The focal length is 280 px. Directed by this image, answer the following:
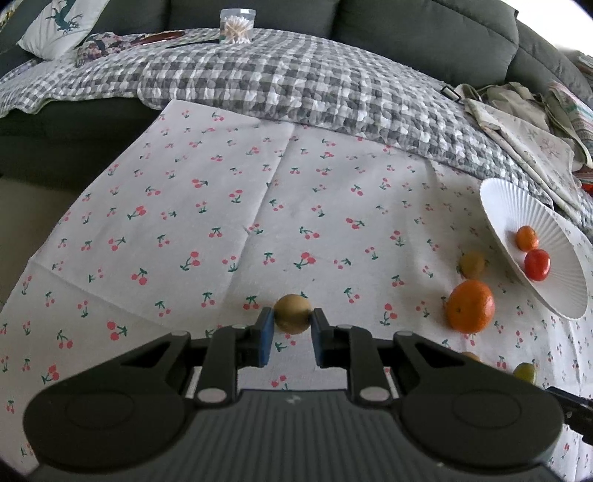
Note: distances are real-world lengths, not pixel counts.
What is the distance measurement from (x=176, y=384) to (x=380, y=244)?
20.6cm

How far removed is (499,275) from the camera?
9.20 inches

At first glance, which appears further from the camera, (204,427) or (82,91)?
(82,91)

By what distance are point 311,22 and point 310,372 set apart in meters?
0.881

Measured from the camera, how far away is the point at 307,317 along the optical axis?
0.487ft

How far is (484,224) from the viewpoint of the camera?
282mm

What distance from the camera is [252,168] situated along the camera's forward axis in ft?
0.907

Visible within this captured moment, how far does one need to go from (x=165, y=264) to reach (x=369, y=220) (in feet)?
0.604

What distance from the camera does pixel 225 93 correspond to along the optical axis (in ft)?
1.086

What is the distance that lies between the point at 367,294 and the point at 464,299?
7.7 centimetres

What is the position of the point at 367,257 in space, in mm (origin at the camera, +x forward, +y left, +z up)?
(227, -63, -7)

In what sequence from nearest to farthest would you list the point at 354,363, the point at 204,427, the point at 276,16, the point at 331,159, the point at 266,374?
1. the point at 204,427
2. the point at 354,363
3. the point at 266,374
4. the point at 331,159
5. the point at 276,16

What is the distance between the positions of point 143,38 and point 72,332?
2.753 ft

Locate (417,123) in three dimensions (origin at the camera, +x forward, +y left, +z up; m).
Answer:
(0.336, -0.178, 0.178)

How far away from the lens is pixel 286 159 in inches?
11.63

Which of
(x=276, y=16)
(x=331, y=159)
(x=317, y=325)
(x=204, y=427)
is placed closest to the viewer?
(x=204, y=427)

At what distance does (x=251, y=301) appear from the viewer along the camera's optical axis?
0.187 meters

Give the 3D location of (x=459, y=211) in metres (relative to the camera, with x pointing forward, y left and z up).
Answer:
(0.284, -0.197, 0.044)

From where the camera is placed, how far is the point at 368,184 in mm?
286

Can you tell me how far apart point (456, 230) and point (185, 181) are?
0.940ft

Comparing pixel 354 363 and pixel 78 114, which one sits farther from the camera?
pixel 78 114

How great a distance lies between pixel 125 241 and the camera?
0.198 meters

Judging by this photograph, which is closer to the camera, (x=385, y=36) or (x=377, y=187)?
(x=377, y=187)
